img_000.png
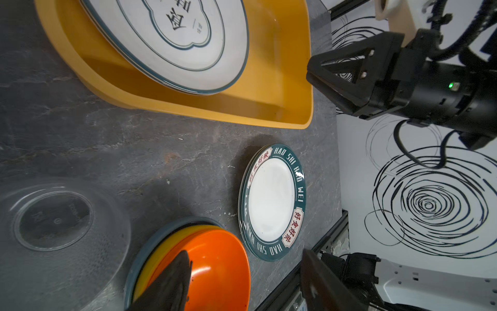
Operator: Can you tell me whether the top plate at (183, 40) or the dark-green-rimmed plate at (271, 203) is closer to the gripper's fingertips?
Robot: top plate
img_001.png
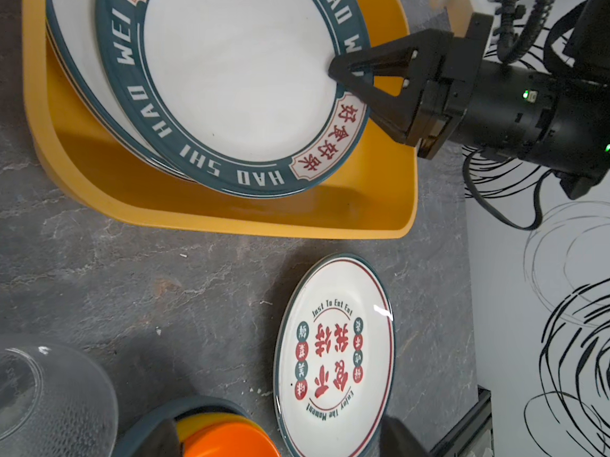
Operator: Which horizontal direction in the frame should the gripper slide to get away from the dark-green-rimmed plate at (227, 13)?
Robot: right
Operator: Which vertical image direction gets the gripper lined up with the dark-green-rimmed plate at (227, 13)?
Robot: up
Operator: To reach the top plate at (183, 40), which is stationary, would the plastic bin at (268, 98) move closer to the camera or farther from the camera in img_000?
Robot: closer
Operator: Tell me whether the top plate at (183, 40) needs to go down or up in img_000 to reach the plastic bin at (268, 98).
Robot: down
